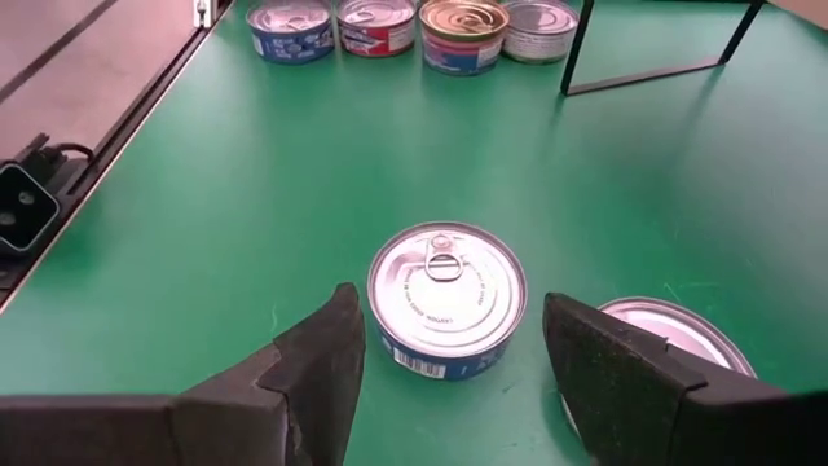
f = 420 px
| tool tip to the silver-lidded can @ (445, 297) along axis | 0.105 metres |
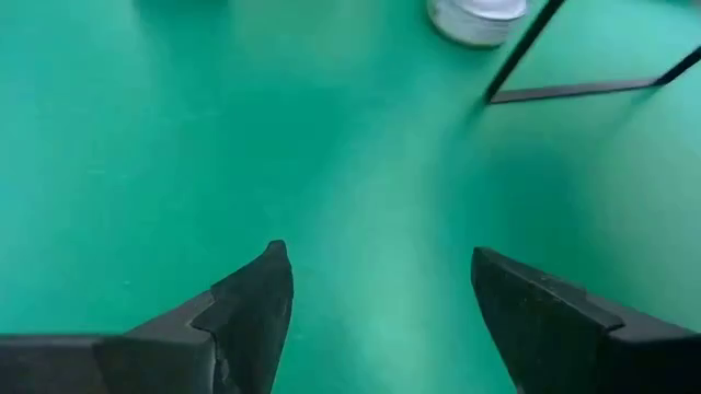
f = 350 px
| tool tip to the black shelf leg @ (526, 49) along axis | 0.163 metres |
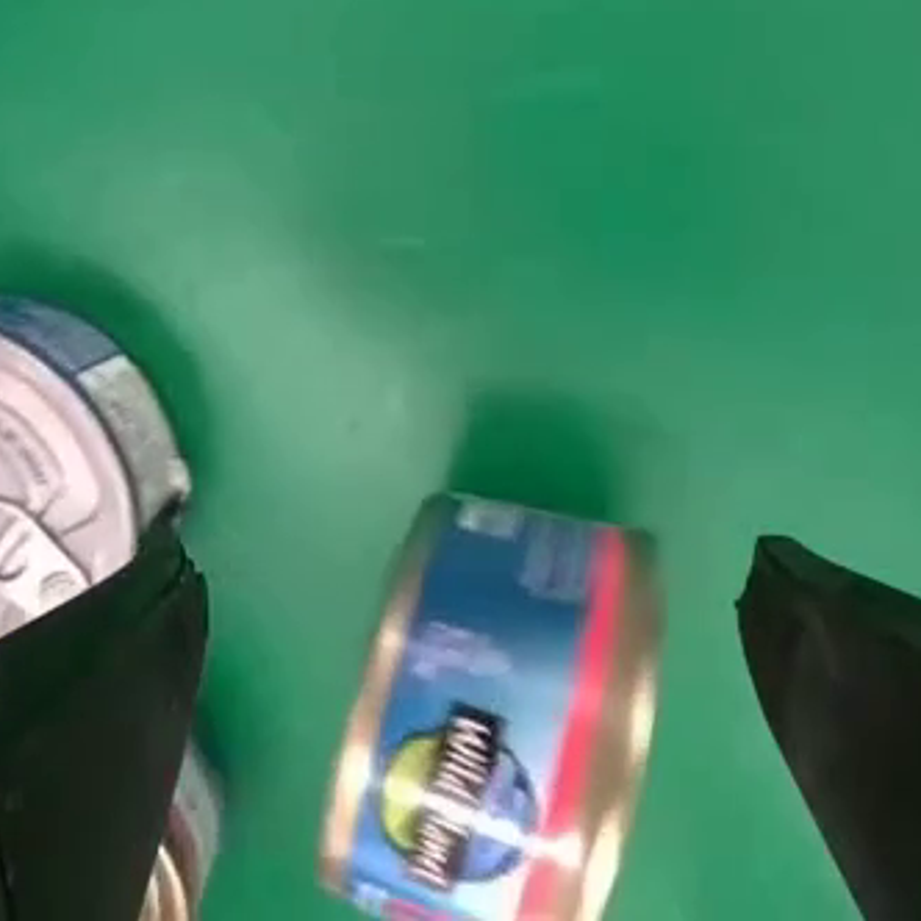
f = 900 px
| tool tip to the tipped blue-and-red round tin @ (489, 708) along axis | 0.014 metres |
